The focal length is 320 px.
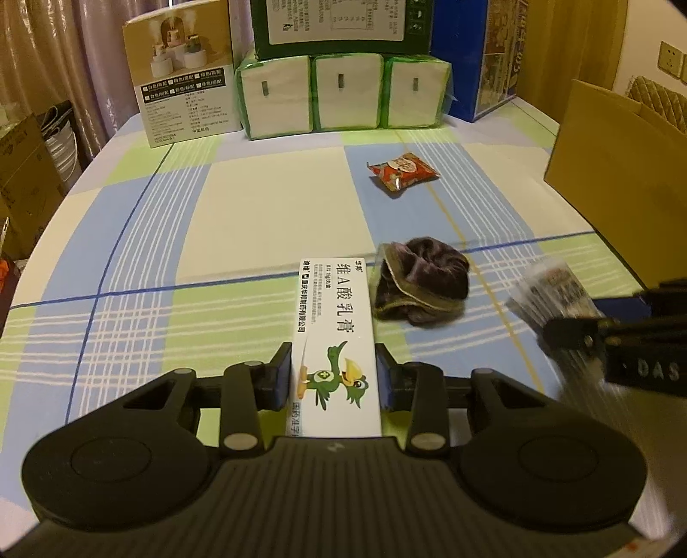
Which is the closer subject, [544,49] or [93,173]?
[93,173]

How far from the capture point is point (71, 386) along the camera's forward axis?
0.148 meters

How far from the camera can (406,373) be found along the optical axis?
0.342ft

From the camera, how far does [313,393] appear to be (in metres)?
0.125

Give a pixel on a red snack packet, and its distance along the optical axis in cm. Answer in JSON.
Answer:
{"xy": [404, 172], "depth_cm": 27.0}

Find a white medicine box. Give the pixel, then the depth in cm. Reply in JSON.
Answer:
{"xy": [333, 326], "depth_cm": 14.9}

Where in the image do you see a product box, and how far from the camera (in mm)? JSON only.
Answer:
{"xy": [189, 82], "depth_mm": 305}

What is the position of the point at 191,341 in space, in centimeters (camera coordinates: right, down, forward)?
(-8.7, 4.2, 17.9)

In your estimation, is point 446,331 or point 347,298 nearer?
point 347,298

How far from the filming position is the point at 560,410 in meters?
0.060

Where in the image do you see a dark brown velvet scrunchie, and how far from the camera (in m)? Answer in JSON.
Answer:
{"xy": [423, 288], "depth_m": 0.169}

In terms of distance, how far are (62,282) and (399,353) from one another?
0.918ft

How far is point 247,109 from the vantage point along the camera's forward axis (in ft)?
1.050

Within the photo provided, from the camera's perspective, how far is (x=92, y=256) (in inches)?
8.95

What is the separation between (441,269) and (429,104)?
279 mm

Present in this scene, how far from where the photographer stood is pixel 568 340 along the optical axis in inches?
5.46

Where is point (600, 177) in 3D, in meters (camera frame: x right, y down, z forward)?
(0.257, -0.092, 0.221)

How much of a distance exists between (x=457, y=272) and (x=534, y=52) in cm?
69.7

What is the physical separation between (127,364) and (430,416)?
0.595 ft

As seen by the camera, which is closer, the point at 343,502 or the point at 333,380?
the point at 343,502

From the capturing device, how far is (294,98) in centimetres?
32.1
